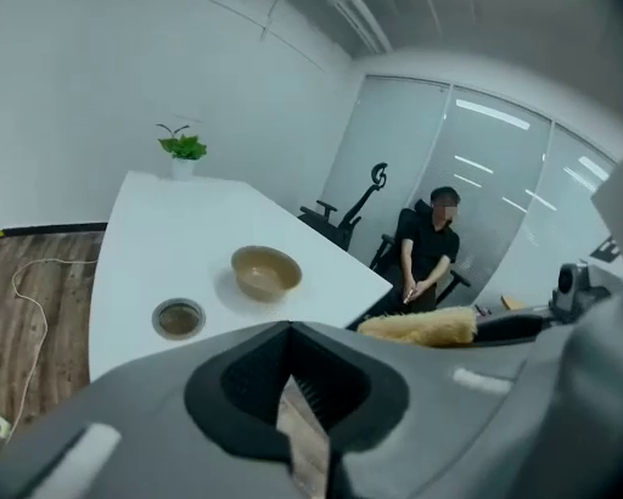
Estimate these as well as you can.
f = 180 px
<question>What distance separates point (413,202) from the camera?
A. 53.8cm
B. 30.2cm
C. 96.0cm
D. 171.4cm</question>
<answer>D.</answer>
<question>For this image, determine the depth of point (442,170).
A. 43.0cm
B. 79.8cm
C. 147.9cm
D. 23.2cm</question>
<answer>C.</answer>
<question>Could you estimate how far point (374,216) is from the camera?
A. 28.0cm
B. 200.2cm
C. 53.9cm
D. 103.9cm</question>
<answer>B.</answer>
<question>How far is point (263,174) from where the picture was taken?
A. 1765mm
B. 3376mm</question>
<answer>A.</answer>
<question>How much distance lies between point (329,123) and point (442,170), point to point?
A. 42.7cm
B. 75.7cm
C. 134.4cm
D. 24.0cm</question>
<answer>C.</answer>
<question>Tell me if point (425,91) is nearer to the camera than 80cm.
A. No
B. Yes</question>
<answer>A.</answer>
